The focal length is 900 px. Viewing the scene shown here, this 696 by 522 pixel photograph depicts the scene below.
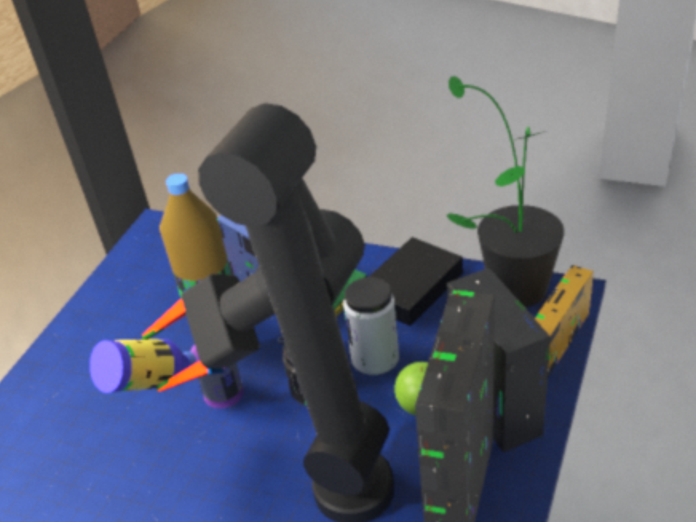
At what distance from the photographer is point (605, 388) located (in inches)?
91.57

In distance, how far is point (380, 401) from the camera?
53.51 inches

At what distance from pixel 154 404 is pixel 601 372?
4.534 ft

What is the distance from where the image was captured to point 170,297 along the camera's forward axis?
159.9 centimetres

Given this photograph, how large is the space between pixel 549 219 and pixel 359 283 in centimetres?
34.3

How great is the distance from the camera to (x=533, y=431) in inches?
49.59

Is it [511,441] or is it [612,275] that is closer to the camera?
[511,441]

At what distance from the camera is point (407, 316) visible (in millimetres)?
1467

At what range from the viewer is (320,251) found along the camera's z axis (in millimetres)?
997

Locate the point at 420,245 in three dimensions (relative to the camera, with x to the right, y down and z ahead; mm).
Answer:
(128, -27, 1580)

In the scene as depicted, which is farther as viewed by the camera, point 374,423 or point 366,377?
point 366,377

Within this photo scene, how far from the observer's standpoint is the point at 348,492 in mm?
1151

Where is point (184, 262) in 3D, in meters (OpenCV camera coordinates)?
(-0.246, 0.003, 1.362)

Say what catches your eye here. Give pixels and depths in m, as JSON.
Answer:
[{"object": "jar", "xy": [371, 326], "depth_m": 1.330}, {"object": "bottle", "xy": [136, 364], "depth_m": 1.171}, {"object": "box", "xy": [457, 420], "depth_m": 0.968}]

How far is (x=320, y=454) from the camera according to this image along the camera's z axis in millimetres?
1120

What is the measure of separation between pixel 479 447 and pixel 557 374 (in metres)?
0.29

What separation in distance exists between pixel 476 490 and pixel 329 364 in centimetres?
28.4
